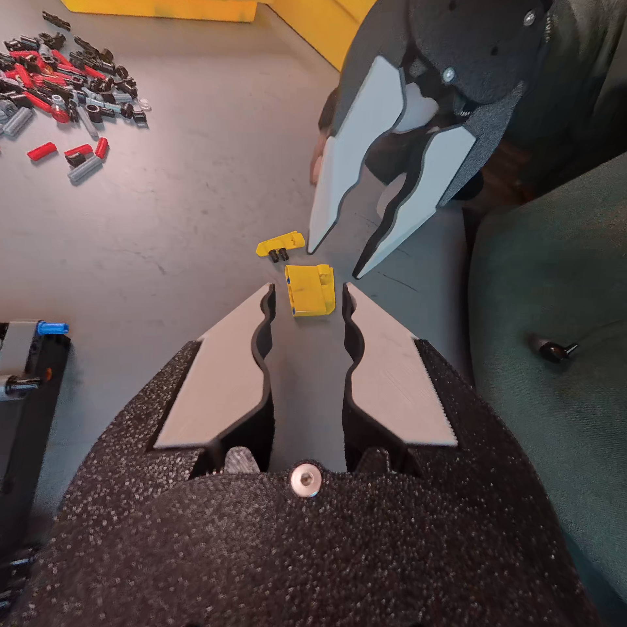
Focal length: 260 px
### Figure out whether the spot at pixel column 204, row 233 or the spot at pixel column 434, row 615 is nearer the camera.
Pretty sure it's the spot at pixel column 434, row 615.

### How far away from the viewer does the spot at pixel column 111, row 377 sit? (Unit: metres)
The depth is 0.135m.

### Not the pixel distance, the real one: how far is the spot at pixel column 75, row 210 from the spot at pixel column 295, row 381? (Unit: metres)
Estimated: 0.169m.

### Guess how far the spot at pixel column 208, row 125 is from the lens. (Unit: metres)
Close to 0.225m.

